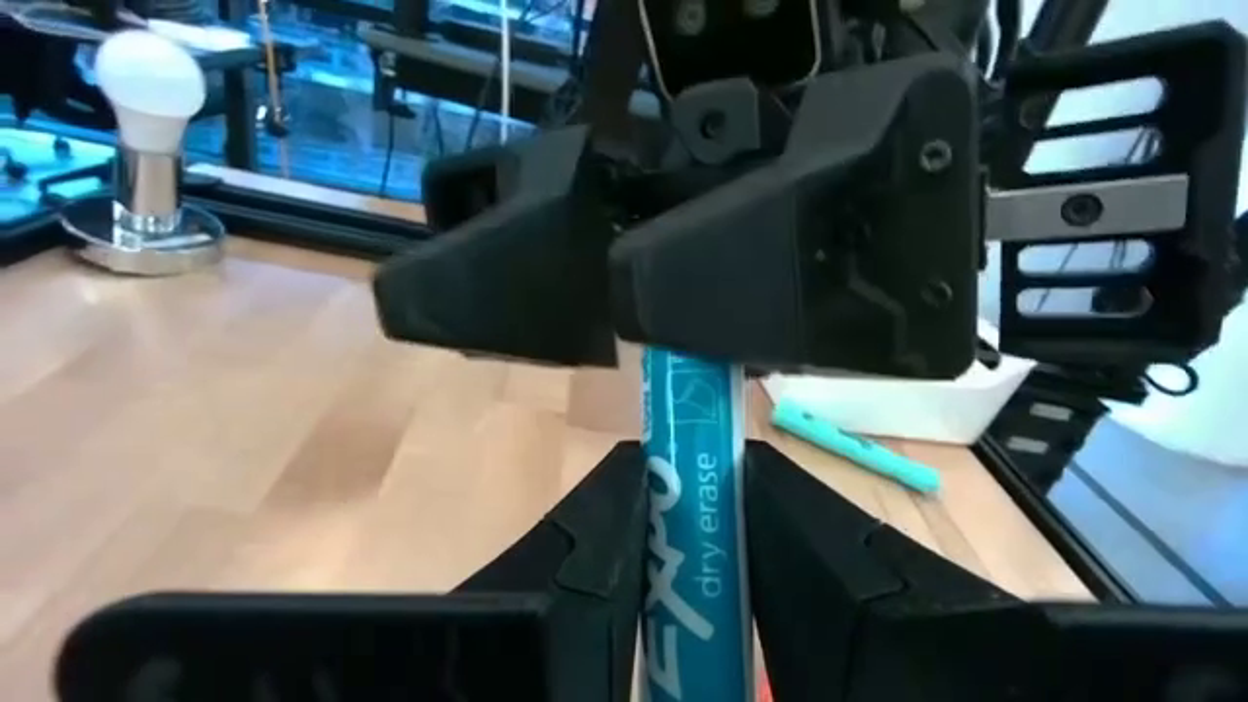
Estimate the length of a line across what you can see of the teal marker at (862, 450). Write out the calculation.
True size ≈ 12.1 cm
Edges: (775, 409), (939, 488)
Size in pixels = √((939 - 775)² + (488 - 409)²) = 182 px
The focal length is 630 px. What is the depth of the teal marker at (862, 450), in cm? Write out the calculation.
Distance = focal length · true size / size in pixels = 630 · 12.1 / 182 = 41.9 cm
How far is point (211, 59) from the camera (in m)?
1.652
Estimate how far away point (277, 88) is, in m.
1.901
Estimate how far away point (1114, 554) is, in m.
0.410
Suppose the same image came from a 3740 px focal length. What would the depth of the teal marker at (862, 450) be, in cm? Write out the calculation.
Distance = focal length · true size / size in pixels = 3740 · 12.1 / 182 = 248.6 cm
